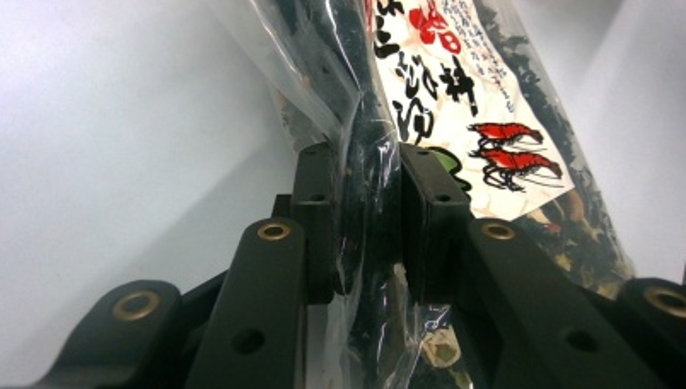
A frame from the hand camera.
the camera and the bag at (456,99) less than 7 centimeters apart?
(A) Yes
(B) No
(B)

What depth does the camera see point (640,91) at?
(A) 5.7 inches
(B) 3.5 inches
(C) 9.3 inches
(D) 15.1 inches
(C)

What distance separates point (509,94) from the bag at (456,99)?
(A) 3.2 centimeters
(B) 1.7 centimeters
(A)

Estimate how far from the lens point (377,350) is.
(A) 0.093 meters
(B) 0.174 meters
(A)

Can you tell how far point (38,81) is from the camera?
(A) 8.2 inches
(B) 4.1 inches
(B)

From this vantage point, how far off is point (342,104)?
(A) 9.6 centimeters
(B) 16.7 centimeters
(A)

